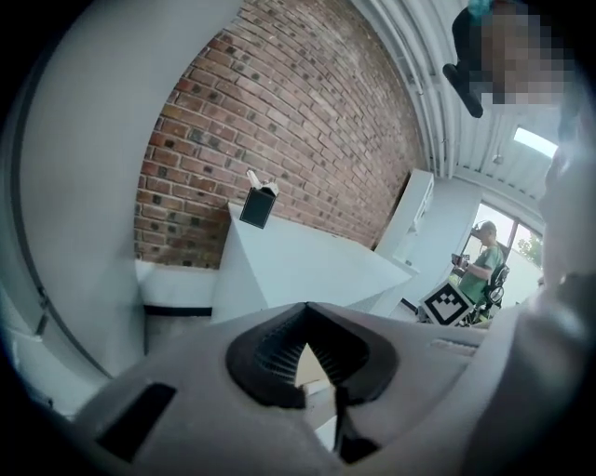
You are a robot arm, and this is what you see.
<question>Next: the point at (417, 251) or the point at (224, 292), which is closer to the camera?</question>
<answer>The point at (224, 292)</answer>
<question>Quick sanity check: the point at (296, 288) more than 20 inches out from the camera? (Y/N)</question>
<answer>N</answer>
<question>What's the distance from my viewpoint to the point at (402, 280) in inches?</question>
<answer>Around 28.5 inches</answer>
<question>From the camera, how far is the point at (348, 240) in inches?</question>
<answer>Around 47.6 inches</answer>
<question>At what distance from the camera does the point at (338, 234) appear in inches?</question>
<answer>Around 46.5 inches</answer>
